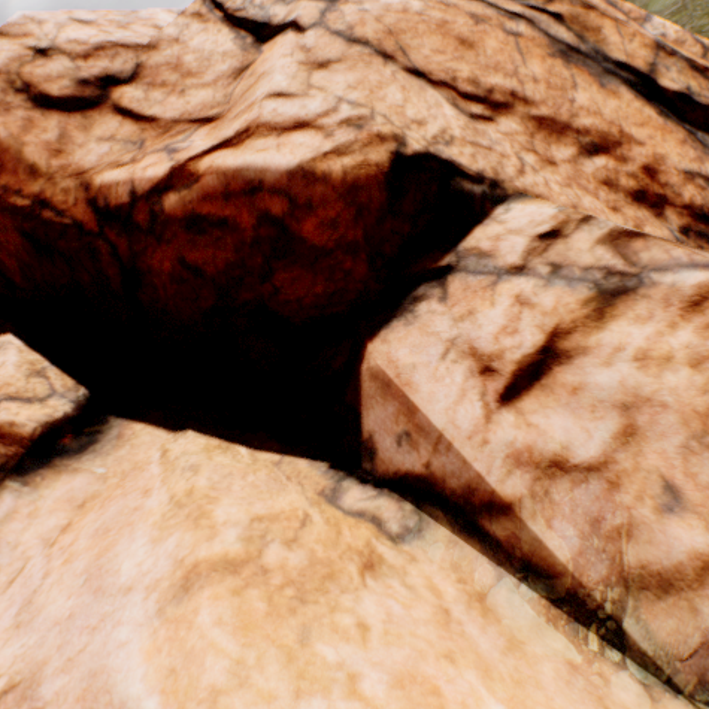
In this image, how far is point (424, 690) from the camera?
263cm

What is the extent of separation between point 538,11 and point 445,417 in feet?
23.8

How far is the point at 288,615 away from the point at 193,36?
722cm

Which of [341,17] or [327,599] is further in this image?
[341,17]

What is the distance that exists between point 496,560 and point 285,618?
1.67 meters

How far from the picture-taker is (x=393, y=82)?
5.56m

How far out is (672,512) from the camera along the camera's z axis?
3.19 metres

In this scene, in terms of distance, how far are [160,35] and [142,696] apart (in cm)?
750

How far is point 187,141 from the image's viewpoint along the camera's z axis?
5247 millimetres

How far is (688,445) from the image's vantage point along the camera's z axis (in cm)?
334

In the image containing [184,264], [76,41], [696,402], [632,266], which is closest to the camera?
[696,402]

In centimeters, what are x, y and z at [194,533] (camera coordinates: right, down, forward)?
(-117, 129, 344)

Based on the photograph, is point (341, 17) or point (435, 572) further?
point (341, 17)

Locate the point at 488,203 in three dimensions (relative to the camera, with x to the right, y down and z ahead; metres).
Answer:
(1.44, -1.65, 5.28)

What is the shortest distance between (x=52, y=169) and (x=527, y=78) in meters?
6.41

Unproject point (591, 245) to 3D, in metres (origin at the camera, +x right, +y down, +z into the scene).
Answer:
(2.07, -0.97, 4.37)

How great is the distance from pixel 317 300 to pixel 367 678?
3362 mm

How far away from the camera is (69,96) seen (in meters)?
5.58

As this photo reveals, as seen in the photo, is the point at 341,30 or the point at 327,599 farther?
the point at 341,30

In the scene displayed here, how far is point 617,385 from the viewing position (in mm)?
3686

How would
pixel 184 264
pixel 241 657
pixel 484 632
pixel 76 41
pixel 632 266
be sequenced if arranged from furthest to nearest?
pixel 76 41, pixel 184 264, pixel 632 266, pixel 484 632, pixel 241 657

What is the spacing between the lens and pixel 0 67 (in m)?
5.38

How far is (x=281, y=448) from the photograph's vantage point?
4919 mm
